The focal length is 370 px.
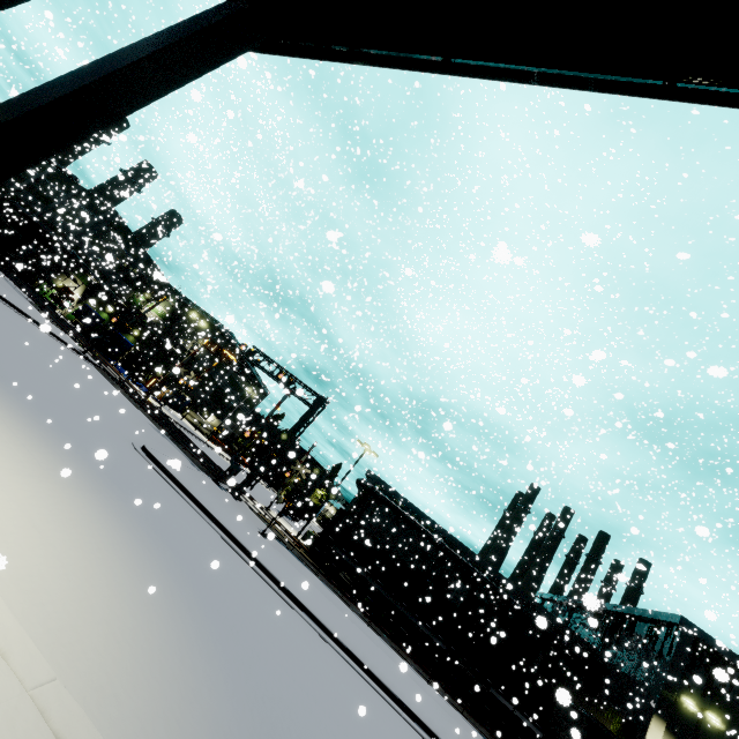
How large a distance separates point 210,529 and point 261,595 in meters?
3.53

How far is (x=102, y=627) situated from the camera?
16.4ft

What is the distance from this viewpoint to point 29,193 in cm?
5475

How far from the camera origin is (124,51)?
2.64 meters

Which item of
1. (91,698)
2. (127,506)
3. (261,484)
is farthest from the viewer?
(261,484)

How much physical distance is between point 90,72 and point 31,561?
19.5ft

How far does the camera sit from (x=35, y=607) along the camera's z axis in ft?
14.5

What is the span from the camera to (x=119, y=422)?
18.2 metres

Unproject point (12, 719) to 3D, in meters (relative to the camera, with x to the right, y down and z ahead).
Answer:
(-2.80, 2.74, 2.89)

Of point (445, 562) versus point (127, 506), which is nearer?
point (127, 506)

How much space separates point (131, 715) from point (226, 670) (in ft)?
8.69

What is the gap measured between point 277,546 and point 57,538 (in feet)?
58.2

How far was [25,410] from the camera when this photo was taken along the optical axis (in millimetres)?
9852

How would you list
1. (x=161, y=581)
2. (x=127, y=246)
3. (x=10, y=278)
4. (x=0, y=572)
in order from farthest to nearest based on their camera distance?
(x=127, y=246)
(x=10, y=278)
(x=161, y=581)
(x=0, y=572)

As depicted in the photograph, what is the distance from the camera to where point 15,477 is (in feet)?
21.6

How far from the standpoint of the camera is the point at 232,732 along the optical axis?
17.0 ft

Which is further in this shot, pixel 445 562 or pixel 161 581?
pixel 445 562

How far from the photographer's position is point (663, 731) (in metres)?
28.2

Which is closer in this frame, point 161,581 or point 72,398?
point 161,581

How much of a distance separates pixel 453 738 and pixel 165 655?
1321cm

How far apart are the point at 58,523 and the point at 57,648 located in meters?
2.90

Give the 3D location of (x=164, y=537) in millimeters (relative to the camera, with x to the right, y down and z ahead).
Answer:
(-5304, 4348, 9562)

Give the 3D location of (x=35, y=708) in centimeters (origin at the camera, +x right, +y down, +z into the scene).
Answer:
(-280, 284, 309)
